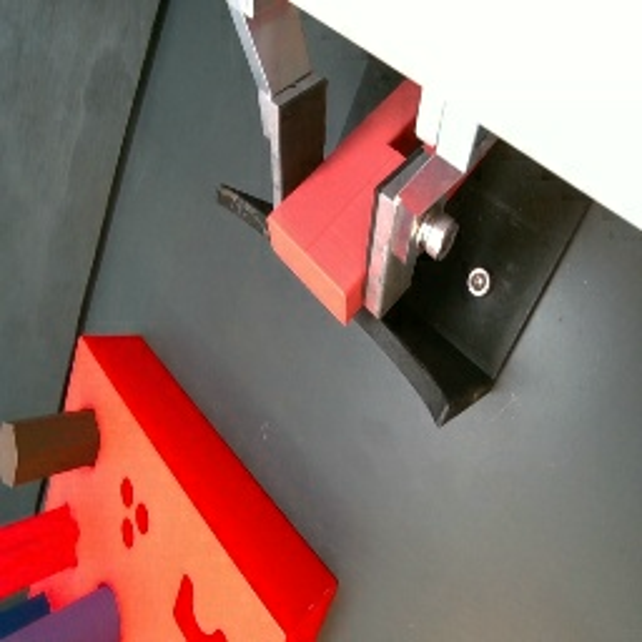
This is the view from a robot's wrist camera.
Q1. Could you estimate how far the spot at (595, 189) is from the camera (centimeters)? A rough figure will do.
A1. Roughly 6 cm from the viewpoint.

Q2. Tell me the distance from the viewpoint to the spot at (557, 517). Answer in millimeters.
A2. Depth: 164 mm.

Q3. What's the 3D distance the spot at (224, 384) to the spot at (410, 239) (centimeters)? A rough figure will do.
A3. Close to 20 cm.

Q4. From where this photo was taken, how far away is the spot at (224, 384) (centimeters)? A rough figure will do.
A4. About 28 cm.

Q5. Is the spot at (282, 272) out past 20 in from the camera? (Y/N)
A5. N

